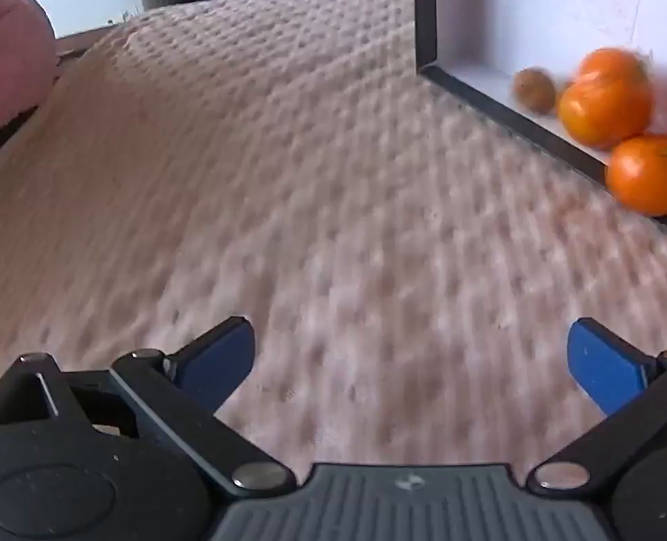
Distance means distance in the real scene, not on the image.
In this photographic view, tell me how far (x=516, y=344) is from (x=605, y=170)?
9.6 centimetres

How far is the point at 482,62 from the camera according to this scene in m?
0.293

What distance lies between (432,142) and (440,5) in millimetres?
93

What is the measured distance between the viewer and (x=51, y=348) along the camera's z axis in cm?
19.4

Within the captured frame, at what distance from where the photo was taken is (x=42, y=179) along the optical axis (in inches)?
11.32

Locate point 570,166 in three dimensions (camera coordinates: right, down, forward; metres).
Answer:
(0.116, -0.050, 0.229)

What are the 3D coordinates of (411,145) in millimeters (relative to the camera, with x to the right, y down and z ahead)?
(41, -66, 264)

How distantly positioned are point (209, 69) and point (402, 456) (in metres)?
0.324

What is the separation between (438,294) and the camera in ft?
0.632

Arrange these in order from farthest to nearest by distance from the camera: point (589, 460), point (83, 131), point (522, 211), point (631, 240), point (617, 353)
point (83, 131) > point (522, 211) > point (631, 240) > point (617, 353) > point (589, 460)

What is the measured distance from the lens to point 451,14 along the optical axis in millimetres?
279

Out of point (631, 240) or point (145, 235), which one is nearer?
point (631, 240)

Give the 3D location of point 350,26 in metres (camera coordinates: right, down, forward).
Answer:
(0.010, -0.205, 0.398)

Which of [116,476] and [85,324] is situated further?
[85,324]

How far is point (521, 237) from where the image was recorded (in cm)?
20.7

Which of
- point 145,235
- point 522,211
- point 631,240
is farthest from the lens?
point 145,235

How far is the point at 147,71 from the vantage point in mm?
383

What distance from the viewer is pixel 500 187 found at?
0.231 meters

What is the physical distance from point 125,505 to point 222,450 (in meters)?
0.018

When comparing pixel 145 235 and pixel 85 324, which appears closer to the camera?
pixel 85 324

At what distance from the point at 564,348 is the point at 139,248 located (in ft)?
0.618

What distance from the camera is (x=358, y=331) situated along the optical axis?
18.6 cm

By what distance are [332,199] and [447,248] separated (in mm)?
62
